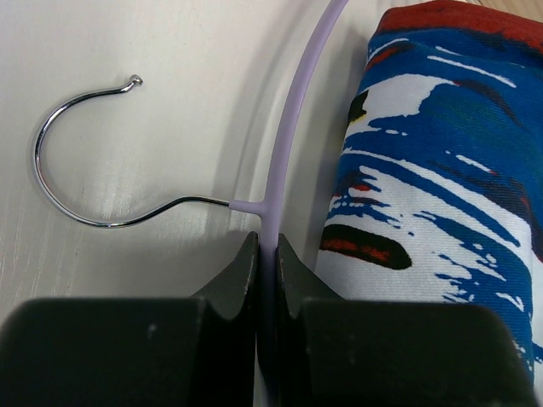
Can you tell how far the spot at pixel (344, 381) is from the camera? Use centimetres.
Approximately 3.0cm.
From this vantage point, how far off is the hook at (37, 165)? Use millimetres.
Approximately 109mm.
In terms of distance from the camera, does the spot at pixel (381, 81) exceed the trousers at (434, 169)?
Yes.
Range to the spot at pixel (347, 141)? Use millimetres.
Approximately 150mm.
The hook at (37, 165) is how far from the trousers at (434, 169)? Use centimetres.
Approximately 13.8cm.
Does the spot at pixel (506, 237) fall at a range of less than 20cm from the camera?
Yes.
